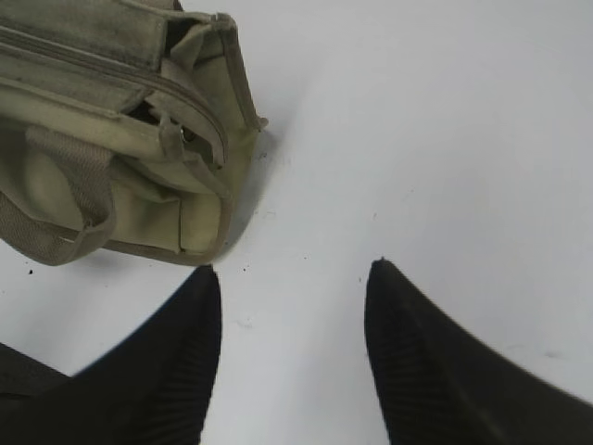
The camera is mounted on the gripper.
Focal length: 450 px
distance from camera to the surface at (285, 110) (centimetres) = 45.4
the bag at (111, 101) camera depth (centimetres) = 24.5
depth at the surface at (60, 284) (centimetres) = 39.6
camera-to-surface at (86, 337) distance (centimetres) = 37.6
